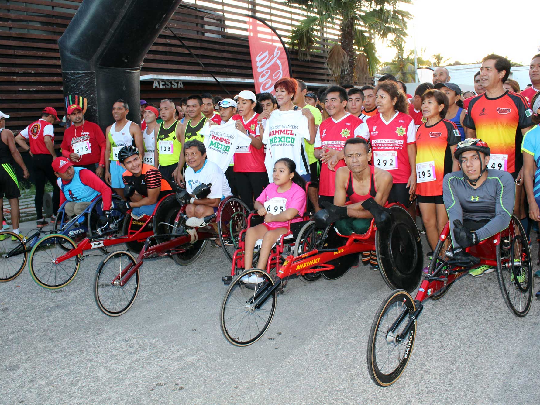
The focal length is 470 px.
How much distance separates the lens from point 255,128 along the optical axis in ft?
20.8

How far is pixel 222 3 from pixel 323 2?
3268 mm

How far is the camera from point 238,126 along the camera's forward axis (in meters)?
5.93

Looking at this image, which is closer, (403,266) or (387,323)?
(387,323)

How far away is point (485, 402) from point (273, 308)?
5.55 ft

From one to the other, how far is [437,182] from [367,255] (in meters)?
1.15

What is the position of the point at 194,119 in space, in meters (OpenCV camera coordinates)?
(-1.16, -1.26, 7.13)

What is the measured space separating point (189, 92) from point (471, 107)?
37.2 ft

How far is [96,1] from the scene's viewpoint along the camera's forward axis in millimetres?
6381

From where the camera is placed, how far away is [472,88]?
20518 mm

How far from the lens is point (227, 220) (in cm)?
560

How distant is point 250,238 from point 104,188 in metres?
2.31

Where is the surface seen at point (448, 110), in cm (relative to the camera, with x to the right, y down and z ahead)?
(232, -119, 606)

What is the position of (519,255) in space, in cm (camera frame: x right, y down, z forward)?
(219, 47, 411)

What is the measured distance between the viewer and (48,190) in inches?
470

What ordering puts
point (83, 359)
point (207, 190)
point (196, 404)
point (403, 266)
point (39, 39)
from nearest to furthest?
1. point (196, 404)
2. point (83, 359)
3. point (403, 266)
4. point (207, 190)
5. point (39, 39)

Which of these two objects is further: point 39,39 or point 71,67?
point 39,39

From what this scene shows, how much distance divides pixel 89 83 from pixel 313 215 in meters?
4.29

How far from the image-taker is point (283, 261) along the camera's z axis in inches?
173

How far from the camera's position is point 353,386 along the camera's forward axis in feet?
10.2

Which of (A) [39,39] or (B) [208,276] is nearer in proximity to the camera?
(B) [208,276]

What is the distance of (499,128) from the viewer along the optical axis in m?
4.86

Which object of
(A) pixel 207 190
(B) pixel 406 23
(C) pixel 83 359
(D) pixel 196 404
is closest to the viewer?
(D) pixel 196 404
